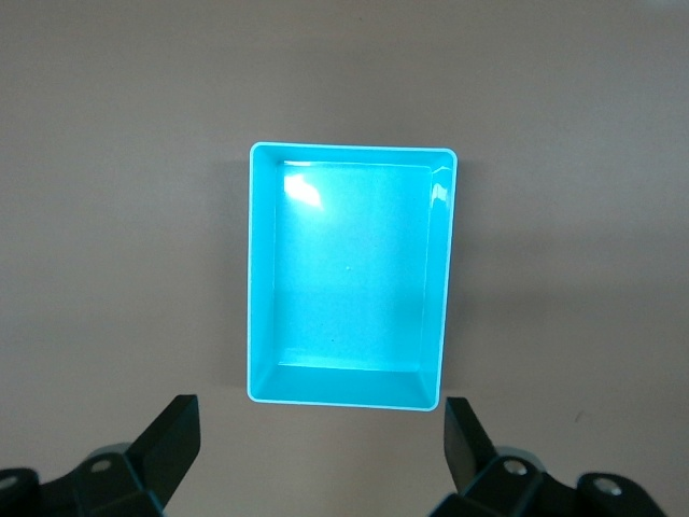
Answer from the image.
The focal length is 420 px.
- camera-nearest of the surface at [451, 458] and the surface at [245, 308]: The surface at [451, 458].
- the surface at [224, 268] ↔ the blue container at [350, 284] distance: 7.3 inches.
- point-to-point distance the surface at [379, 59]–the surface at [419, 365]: 17.1 inches.
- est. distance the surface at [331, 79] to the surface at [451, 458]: 21.2 inches.
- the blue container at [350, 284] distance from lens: 23.8 inches.
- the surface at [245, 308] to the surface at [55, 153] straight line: 13.7 inches.
